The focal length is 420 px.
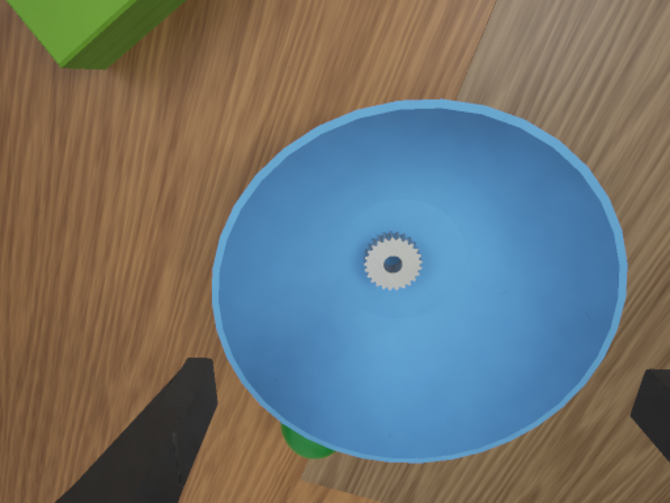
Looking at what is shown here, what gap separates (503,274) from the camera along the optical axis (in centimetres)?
22.3

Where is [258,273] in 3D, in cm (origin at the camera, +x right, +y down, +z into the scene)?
(-3.8, 1.1, 20.6)

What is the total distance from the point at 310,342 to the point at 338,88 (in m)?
0.135

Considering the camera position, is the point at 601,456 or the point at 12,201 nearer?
the point at 12,201

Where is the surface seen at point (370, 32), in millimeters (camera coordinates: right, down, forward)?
(17, -102, 194)

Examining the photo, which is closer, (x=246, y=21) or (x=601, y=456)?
(x=246, y=21)

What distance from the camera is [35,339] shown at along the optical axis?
0.270m

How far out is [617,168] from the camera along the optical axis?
0.211 meters

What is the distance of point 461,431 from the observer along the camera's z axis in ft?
0.709

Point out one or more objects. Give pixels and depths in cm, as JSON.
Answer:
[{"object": "bowl", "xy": [471, 305], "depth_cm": 23.6}, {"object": "gear", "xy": [397, 270], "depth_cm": 22.4}]

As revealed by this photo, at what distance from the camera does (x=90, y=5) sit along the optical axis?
0.536 ft

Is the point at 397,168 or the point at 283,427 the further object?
the point at 283,427

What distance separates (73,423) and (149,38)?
10.34 inches

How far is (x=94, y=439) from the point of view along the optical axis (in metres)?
0.302

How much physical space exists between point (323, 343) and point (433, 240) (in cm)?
8.4

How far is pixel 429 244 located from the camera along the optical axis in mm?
227

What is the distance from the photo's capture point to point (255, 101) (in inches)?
8.19

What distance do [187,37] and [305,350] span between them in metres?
0.168
